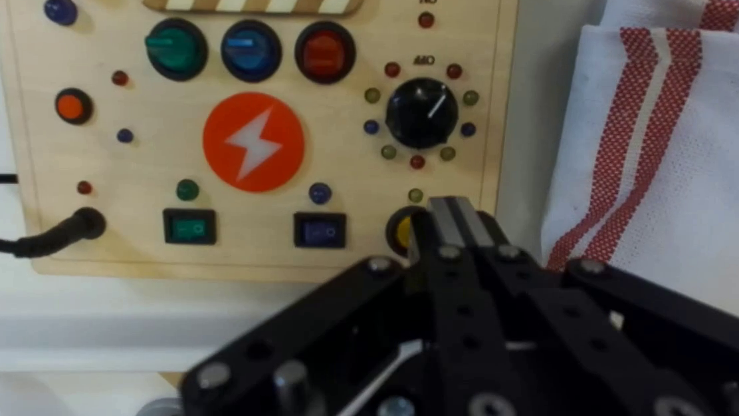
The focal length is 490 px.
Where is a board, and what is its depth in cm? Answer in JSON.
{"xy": [250, 224], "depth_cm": 20.0}
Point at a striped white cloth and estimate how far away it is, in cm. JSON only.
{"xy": [716, 170], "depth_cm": 16.1}
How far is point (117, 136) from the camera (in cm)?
18.9
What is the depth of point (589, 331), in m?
0.093
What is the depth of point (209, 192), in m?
0.197
